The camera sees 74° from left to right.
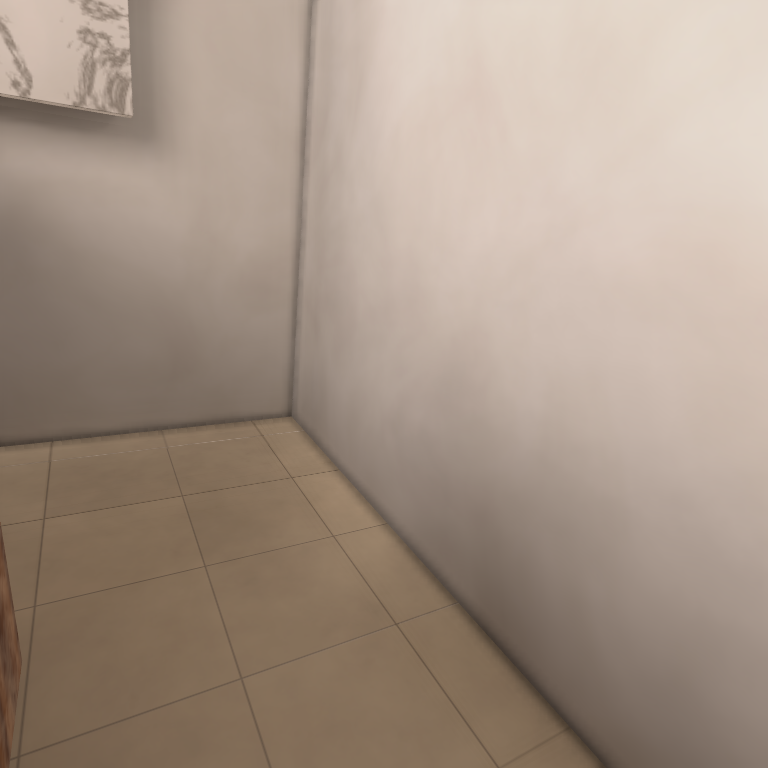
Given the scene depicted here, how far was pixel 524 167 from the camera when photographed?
2.692ft

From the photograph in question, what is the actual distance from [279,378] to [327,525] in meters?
0.707

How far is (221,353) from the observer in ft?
5.550

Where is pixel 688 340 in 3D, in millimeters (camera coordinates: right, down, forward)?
(367, -52, 614)

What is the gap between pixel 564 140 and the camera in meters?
0.750

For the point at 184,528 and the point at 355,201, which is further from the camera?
the point at 355,201

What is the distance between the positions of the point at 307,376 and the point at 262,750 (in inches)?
44.88

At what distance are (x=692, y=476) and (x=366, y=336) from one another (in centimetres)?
86.3

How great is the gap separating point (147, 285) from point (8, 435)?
584 millimetres

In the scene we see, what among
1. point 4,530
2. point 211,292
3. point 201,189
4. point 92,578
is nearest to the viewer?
point 92,578

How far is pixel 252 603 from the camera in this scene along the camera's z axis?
999 mm

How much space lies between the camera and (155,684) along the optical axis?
0.814 m

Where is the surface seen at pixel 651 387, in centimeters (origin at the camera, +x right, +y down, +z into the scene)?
(34.6, 0.5, 65.9)

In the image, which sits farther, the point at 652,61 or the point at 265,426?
the point at 265,426

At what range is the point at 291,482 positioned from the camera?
1.448 m

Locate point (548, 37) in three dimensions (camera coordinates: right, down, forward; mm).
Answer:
(246, -519, 762)

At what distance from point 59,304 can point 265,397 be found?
2.238 ft

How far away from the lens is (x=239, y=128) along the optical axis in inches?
59.04

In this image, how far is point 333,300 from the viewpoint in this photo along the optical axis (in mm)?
1499

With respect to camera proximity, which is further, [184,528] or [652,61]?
[184,528]

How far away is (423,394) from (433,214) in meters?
0.379

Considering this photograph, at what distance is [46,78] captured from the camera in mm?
1143

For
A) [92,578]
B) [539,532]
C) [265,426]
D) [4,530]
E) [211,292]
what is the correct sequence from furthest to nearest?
[265,426]
[211,292]
[4,530]
[92,578]
[539,532]
